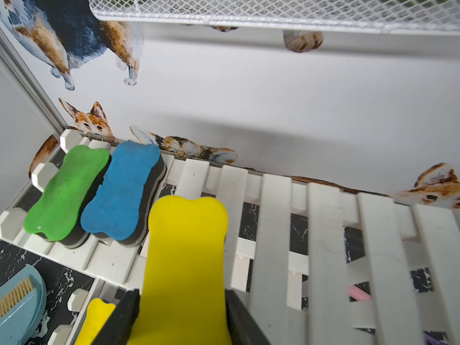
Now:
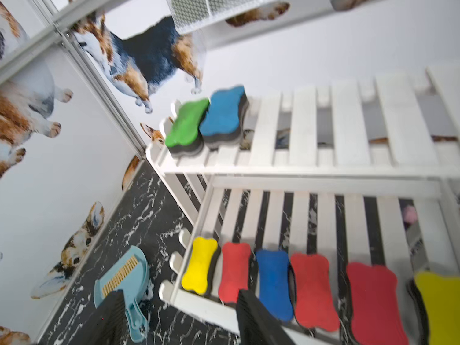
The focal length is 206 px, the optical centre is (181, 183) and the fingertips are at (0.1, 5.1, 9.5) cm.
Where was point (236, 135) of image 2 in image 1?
[132, 239]
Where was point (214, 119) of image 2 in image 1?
[104, 205]
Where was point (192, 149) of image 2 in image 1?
[68, 241]
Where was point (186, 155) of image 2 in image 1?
[60, 244]
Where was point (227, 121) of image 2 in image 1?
[122, 219]
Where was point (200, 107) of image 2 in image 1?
[95, 166]
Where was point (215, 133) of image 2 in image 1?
[100, 232]
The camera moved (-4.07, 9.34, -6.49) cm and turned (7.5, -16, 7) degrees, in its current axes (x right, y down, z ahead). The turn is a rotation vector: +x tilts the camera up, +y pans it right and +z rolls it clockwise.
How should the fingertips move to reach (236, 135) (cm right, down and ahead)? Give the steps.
Match in image 1: (132, 239)
Lens distortion: small
Without the rotation = (132, 239) rotated by (-7.5, 16, -7) degrees = (198, 270)
Parallax in y = 270 - 135 = 135 px
Pixels from centre = 270 - 183 = 87 px
Depth = (focal length × move down - pixels from centre × move ahead) / parallax = (206 × 9.34 - 87 × (-6.49)) / 135 = (1924.04 - (-564.63)) / 135 = 2488.67 / 135 = 18.4 cm
Right of the camera ≈ 4.9 cm
Down from the camera ≈ -4.0 cm
Offset = (right, down, depth) - fingertips = (4.9, -4.0, 18.4) - (0.1, 5.1, 9.5) = (4.8, -9.1, 8.9) cm
Between the fingers? no
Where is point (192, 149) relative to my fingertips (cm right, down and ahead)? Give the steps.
Match in image 1: (68, 241)
Lens distortion: small
Without the rotation = (68, 241) rotated by (-7.5, 16, -7) degrees = (140, 273)
Parallax in y = 273 - 149 = 124 px
Pixels from centre = 273 - 183 = 90 px
Depth = (focal length × move down - pixels from centre × move ahead) / parallax = (206 × 9.34 - 90 × (-6.49)) / 124 = (1924.04 - (-584.1)) / 124 = 2508.14 / 124 = 20.2 cm
Right of the camera ≈ 1.1 cm
Down from the camera ≈ -3.1 cm
Offset = (right, down, depth) - fingertips = (1.1, -3.1, 20.2) - (0.1, 5.1, 9.5) = (1.0, -8.2, 10.7) cm
Between the fingers? no
